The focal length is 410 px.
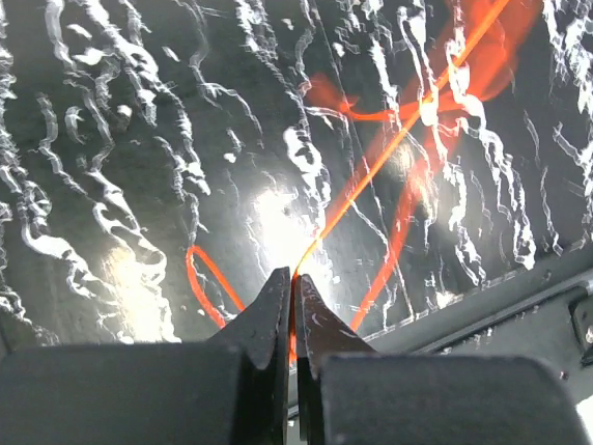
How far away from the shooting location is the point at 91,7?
1.045ft

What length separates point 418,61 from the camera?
1.227 ft

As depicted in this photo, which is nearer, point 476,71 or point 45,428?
point 45,428

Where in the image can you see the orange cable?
(383, 157)

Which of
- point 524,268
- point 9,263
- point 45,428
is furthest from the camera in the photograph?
point 524,268

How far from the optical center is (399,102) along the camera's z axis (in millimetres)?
372

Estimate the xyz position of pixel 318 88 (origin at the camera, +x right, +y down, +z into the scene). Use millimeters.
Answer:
(20, -117, 356)

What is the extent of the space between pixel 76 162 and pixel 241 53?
0.16 metres

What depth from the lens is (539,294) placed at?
42.4 centimetres

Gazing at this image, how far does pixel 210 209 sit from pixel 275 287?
233mm

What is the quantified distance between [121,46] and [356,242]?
0.833 feet

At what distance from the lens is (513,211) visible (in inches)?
15.71

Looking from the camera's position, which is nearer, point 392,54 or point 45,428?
point 45,428

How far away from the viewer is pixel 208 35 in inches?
13.25

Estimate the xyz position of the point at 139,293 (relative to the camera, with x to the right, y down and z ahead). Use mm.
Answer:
(-129, 58, 332)

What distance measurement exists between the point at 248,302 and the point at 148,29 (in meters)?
0.30

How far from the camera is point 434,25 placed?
0.38 meters

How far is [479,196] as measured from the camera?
1.282 feet
